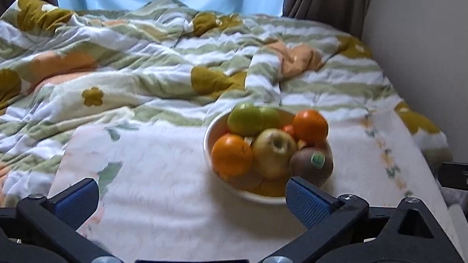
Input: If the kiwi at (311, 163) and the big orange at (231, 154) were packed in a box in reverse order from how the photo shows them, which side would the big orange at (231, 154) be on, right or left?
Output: right
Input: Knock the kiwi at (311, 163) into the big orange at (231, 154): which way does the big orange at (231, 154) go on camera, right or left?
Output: left
